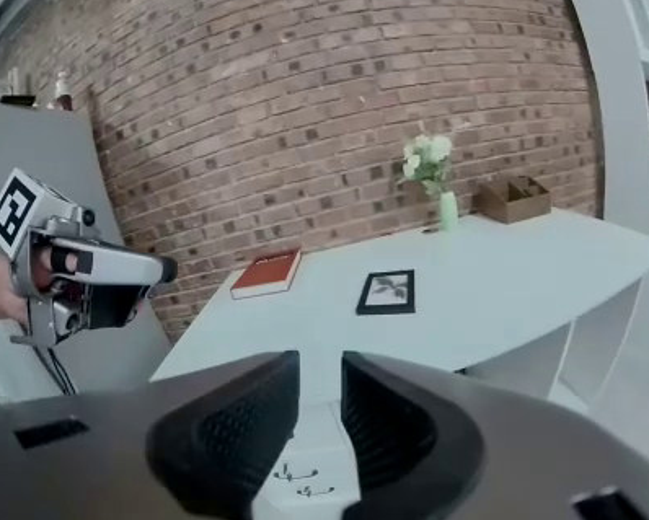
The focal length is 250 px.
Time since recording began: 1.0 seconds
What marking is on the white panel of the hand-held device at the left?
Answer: A black and white square marker
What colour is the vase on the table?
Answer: Pale green
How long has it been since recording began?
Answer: 1.0 seconds
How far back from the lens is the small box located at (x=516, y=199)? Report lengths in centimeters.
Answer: About 70.6 cm.
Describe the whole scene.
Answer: A white table stands in front of a brick wall, with a book, a framed picture, a vase of flowers and an open box on it. A hand holds a gripper device at the left, and two dark gripper jaws are in the foreground.
